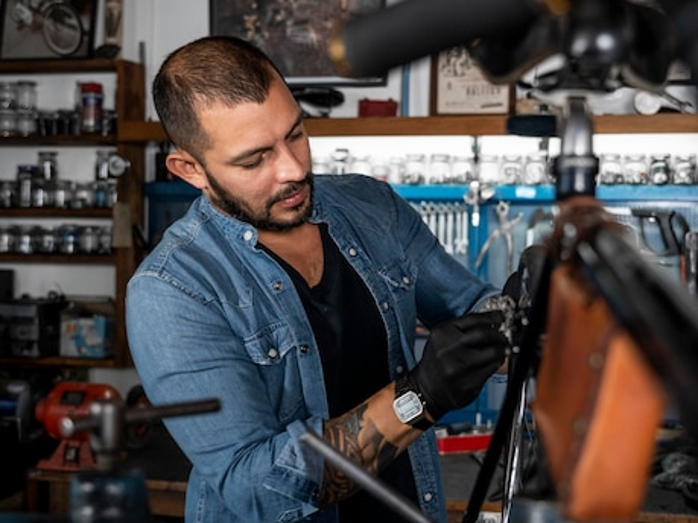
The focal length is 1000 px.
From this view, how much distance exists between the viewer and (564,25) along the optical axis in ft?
1.92

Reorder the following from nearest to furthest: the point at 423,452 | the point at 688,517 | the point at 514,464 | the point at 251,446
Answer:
the point at 514,464
the point at 251,446
the point at 423,452
the point at 688,517

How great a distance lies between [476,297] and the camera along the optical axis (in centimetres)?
215

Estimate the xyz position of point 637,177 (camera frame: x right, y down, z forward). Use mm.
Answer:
(1337, -391, 4565)

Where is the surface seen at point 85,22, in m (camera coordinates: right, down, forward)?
(-1.44, -1.31, 5.53)

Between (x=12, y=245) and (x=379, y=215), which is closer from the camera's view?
(x=379, y=215)

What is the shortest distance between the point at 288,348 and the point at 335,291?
186 mm

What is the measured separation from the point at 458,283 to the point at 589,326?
63.3 inches

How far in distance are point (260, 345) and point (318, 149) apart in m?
3.37

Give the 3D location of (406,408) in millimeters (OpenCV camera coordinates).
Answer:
(94, 238, 1614)

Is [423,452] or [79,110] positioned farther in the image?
[79,110]

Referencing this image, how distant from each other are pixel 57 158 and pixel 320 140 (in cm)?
157

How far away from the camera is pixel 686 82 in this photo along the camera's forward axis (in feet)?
15.4

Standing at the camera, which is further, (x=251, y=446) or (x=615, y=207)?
(x=615, y=207)

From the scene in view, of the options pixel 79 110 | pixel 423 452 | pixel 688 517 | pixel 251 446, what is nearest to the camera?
pixel 251 446

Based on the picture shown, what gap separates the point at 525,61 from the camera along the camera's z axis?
650mm

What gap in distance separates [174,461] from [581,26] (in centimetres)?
367

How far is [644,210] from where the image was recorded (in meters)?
4.56

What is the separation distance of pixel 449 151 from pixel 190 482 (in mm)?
3345

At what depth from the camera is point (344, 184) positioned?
224 cm

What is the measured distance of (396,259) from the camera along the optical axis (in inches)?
83.6

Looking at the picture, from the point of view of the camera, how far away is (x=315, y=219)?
81.6 inches

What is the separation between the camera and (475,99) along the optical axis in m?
4.88
